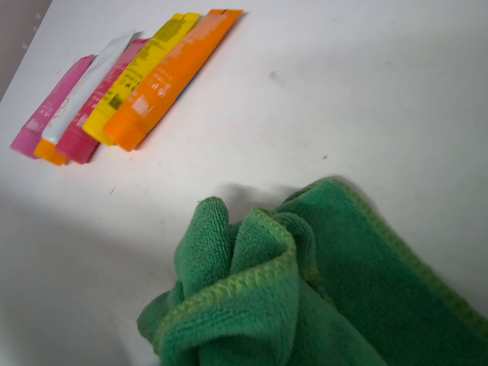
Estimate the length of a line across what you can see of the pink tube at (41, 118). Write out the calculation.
Physical size ≈ 10.9 cm
Edges: (22, 154), (73, 64)
Size in the image = sqrt((73 - 22)^2 + (154 - 64)^2) = 103 px
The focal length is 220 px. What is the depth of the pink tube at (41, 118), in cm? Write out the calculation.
Distance from the camera = focal length * physical size / size in the image = 220 * 10.9 / 103 = 23.3 cm
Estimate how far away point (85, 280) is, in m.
0.158
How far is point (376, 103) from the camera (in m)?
0.097
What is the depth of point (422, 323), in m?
0.070
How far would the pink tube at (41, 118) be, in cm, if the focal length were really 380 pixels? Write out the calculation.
Distance from the camera = focal length * physical size / size in the image = 380 * 10.9 / 103 = 40.2 cm
